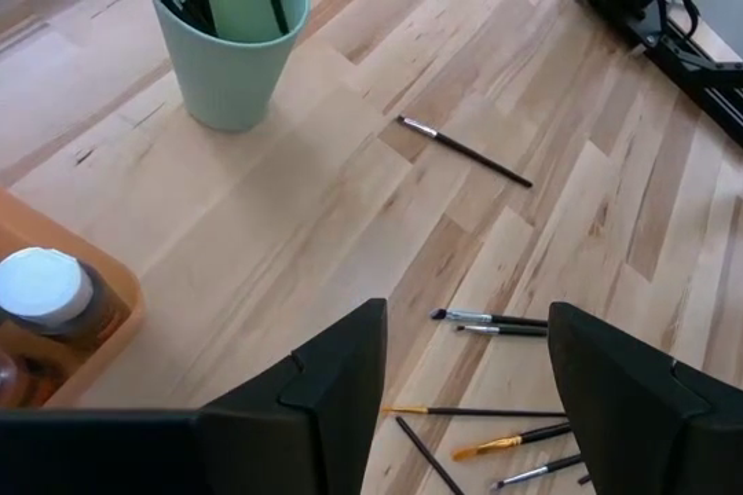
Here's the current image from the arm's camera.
Operator: Which way and how far, horizontally and vertically, to line the fingers up with the green cup?
Robot: Left 12.5 centimeters; up 6.6 centimeters.
Operator: Estimate depth: the green cup.
Robot: About 25.2 centimeters.
